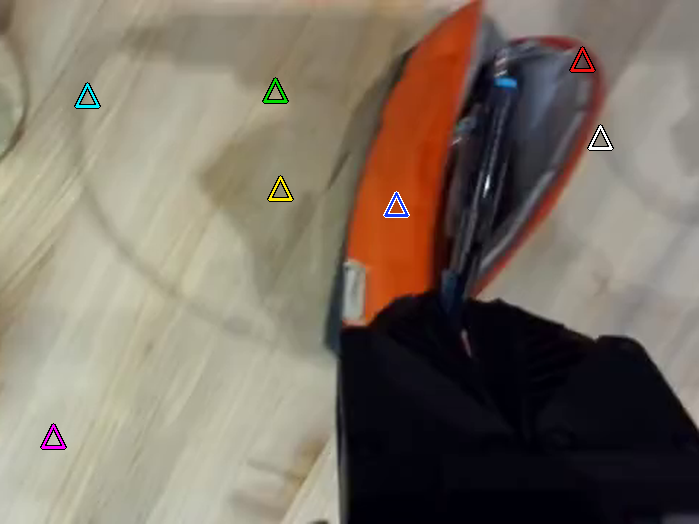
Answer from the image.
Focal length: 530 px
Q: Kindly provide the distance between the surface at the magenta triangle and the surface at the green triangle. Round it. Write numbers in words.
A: twenty-eight centimetres
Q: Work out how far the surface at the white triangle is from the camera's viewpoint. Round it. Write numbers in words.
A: thirty-seven centimetres
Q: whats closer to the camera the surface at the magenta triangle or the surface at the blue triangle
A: the surface at the blue triangle
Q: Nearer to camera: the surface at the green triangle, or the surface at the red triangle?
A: the surface at the red triangle
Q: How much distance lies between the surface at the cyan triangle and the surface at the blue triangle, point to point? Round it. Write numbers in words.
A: twenty centimetres
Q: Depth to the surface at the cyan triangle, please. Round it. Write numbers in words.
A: thirty-two centimetres
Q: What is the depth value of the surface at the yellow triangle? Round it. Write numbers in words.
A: thirty-five centimetres
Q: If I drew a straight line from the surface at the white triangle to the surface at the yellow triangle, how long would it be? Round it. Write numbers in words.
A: twenty-two centimetres
